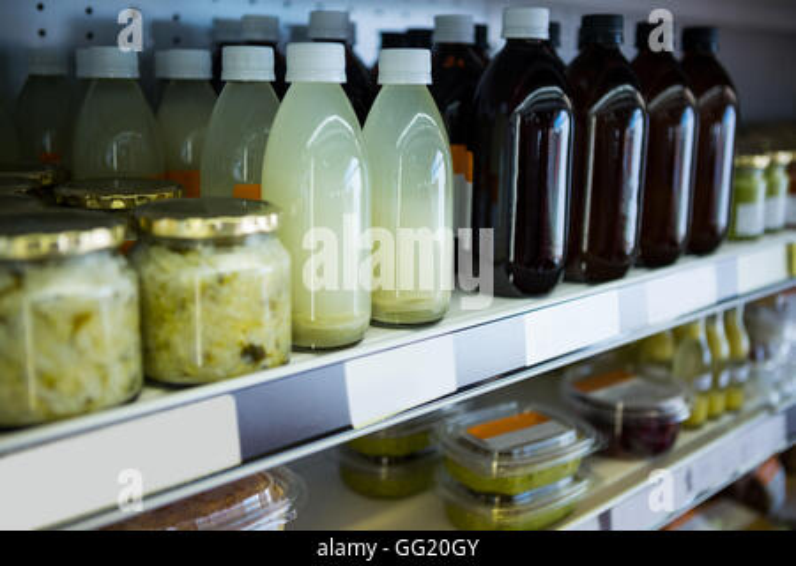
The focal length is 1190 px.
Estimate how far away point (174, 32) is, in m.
0.925
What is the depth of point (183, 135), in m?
0.856
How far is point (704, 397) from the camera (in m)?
1.201
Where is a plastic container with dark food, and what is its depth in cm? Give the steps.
Pixel: (230, 506)
Edges: (110, 529), (305, 492)
Span in pixels = √((305 − 110)² + (529 − 492)²) = 198 px
Real span ≈ 13.3 cm
Distance = focal length × real span ÷ span in pixels = 1190 × 13.3 ÷ 198 = 79.9 cm
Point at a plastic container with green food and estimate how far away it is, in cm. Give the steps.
Pixel: (513, 448)
Edges: (443, 451), (597, 443)
Span in pixels = √((597 − 443)² + (451 − 443)²) = 154 px
Real span ≈ 12.7 cm
Distance = focal length × real span ÷ span in pixels = 1190 × 12.7 ÷ 154 = 98.1 cm
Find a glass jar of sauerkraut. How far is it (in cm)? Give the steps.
Pixel: (211, 289)
Edges: (204, 198), (218, 379)
Span in pixels = √((218 − 204)² + (379 − 198)²) = 182 px
Real span ≈ 10.0 cm
Distance = focal length × real span ÷ span in pixels = 1190 × 10.0 ÷ 182 = 65.4 cm
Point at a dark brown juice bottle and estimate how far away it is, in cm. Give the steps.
Pixel: (524, 156)
Edges: (520, 294), (524, 7)
Span in pixels = √((524 − 520)² + (294 − 7)²) = 287 px
Real span ≈ 20.1 cm
Distance = focal length × real span ÷ span in pixels = 1190 × 20.1 ÷ 287 = 83.3 cm
